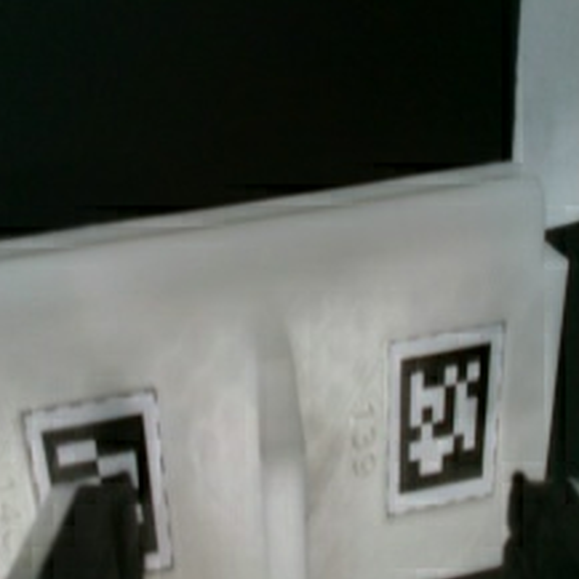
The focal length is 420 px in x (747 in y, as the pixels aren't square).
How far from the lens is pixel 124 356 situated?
8.2 centimetres

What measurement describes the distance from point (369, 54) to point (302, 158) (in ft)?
0.06

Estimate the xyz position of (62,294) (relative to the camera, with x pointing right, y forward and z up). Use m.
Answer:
(-0.042, 0.079, -0.001)

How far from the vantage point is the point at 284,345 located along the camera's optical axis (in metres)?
0.08

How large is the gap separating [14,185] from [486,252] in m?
0.10

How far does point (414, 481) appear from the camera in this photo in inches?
3.68

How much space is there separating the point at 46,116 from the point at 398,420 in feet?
0.26

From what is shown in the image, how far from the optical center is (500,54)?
89 millimetres

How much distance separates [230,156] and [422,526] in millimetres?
63

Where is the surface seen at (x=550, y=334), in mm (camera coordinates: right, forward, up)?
(56, 89, -5)

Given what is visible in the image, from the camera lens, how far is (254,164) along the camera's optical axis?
0.09 meters

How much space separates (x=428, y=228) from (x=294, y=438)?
3.6 cm

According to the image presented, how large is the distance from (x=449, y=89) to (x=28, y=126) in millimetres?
86

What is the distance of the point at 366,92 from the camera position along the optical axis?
89 mm

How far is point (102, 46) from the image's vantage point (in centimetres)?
8.2

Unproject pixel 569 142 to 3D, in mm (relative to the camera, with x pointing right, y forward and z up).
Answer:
(62, 93, 18)

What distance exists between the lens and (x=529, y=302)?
8.7cm

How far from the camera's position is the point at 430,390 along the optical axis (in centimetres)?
8.9
